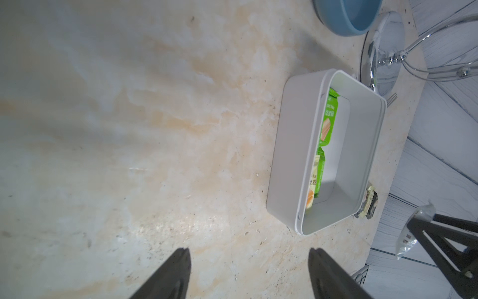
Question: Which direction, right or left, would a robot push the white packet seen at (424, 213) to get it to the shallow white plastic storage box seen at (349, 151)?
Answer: left

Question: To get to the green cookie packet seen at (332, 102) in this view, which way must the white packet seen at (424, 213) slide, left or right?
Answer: left

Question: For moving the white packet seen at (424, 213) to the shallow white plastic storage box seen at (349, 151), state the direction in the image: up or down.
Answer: up

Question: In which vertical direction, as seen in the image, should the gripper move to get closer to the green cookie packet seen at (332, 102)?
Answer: up

